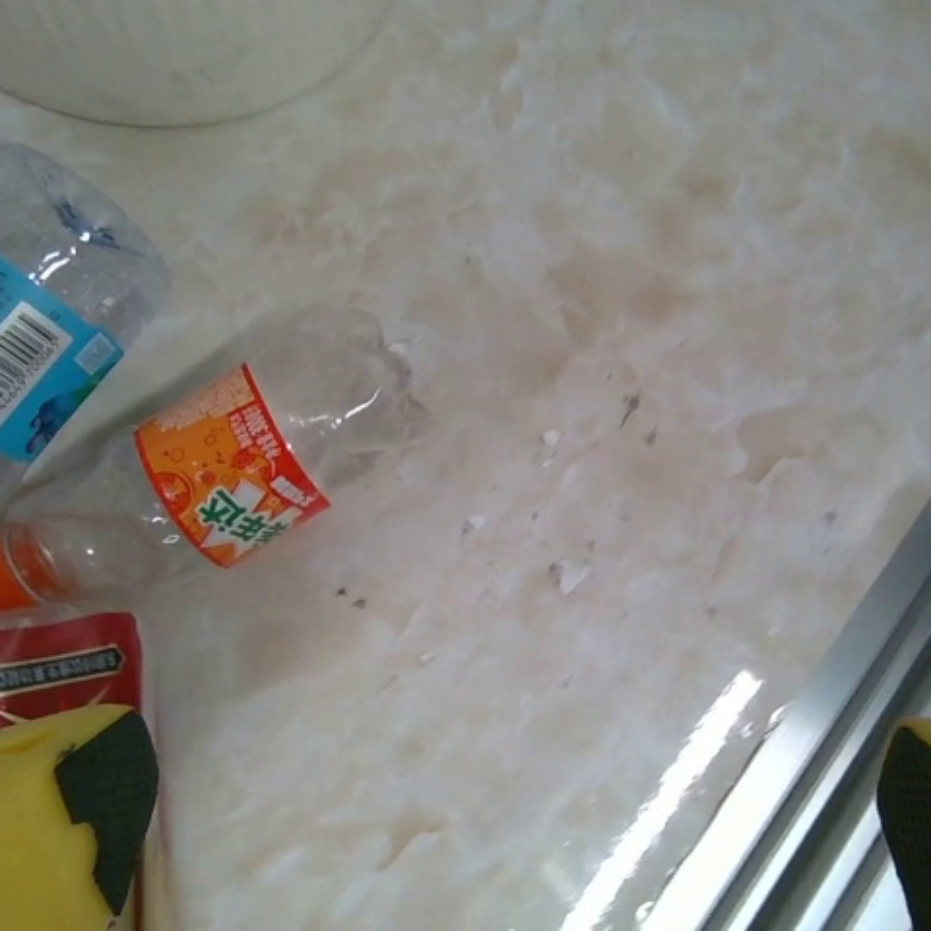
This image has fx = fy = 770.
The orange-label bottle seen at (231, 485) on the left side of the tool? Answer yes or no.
Yes
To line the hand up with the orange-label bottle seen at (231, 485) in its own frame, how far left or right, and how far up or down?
Left: 8.7 cm; down: 3.3 cm
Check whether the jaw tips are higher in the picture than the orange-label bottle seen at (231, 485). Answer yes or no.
No
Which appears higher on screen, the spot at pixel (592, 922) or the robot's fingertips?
The robot's fingertips
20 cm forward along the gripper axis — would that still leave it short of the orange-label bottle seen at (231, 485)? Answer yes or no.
No
